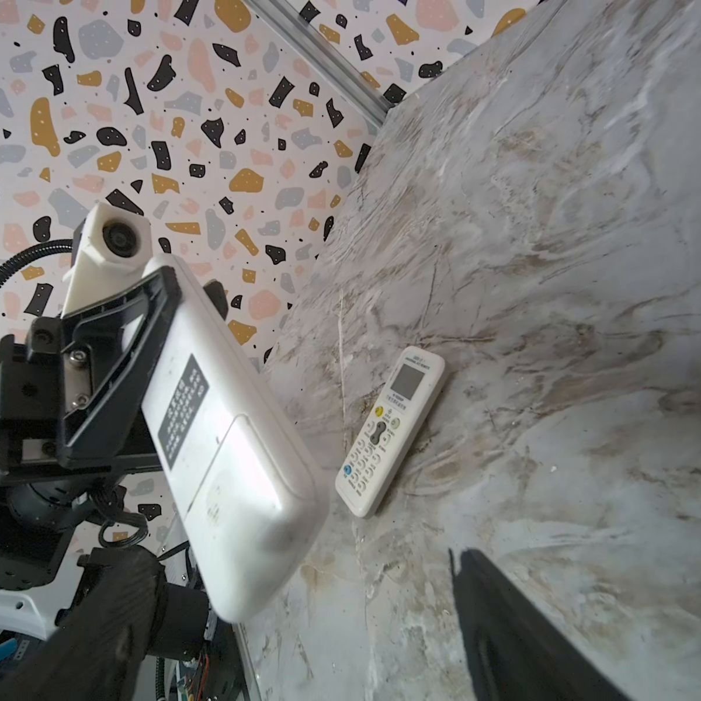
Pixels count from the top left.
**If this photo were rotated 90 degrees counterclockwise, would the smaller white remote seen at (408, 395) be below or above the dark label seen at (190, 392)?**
Above.

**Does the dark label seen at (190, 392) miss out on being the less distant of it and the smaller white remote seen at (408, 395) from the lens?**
No.

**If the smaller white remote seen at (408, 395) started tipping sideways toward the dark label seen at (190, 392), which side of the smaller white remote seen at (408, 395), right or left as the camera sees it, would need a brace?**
Left.

